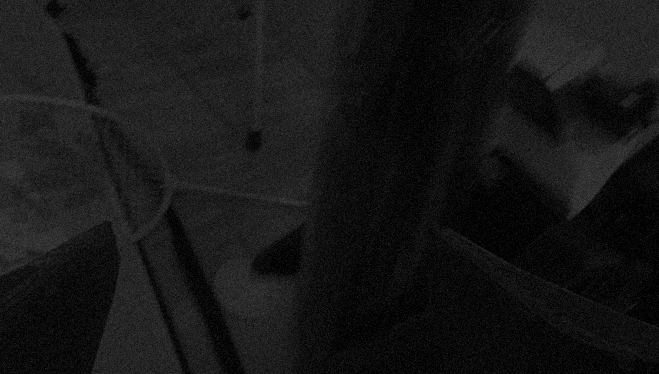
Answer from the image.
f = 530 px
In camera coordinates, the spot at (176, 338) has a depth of 17.6 in.
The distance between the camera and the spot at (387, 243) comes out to 7.8 in.
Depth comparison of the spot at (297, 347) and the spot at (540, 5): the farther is the spot at (540, 5).
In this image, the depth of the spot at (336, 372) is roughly 8.4 in.
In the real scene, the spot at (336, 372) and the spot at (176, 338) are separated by 10.9 in, point to point.
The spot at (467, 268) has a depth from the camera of 4.8 in.
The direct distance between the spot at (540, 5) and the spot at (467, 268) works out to 28.0 in.
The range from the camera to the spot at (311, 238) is 8.6 in.
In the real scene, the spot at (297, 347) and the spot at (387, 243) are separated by 2.8 in, point to point.
